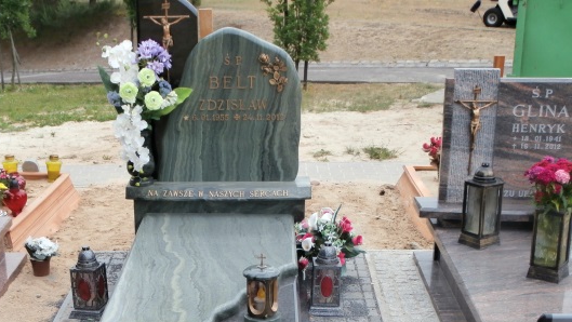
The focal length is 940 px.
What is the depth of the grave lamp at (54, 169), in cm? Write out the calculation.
Edge pixels: (51, 154), (54, 181)
Actual span ≈ 17.9 cm
Span in the image = √((54 - 51)² + (181 - 154)²) = 27 px
Distance from the camera = focal length × actual span / span in the image = 940 × 17.9 / 27 = 623.2 cm
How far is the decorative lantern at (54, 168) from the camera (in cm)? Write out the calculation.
Edge pixels: (52, 154), (52, 182)
Actual span ≈ 18.4 cm
Span in the image = 182 - 154 = 28 px
Distance from the camera = focal length × actual span / span in the image = 940 × 18.4 / 28 = 617.7 cm
